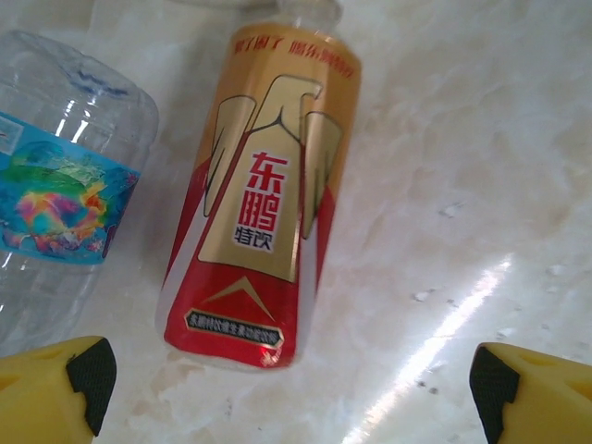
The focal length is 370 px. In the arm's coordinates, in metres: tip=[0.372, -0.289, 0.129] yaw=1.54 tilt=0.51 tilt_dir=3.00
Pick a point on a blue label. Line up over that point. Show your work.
Blue label: at (65, 194)
Going straight down, the gripper lands at: (285, 320)
Offset right in the image: about -0.088 m
Offset up in the image: about 0.048 m
Image right, in the arm's axes = (cos(yaw), sin(yaw)) = (cos(1.54), sin(1.54)) = (0.031, 1.000)
Image up, in the arm's axes = (-sin(yaw), cos(yaw)) = (-1.000, 0.031)
Move = offset right * image right + offset up * image up = -0.088 * (0.031, 1.000) + 0.048 * (-1.000, 0.031) = (-0.051, -0.087) m
Target = tip + move = (0.372, -0.289) + (-0.051, -0.087) = (0.321, -0.376) m
Length of the move = sqrt((-0.051)^2 + (-0.087)^2) = 0.101 m
Lined up before moving (within 0.02 m)? 0.101 >= 0.02, so no
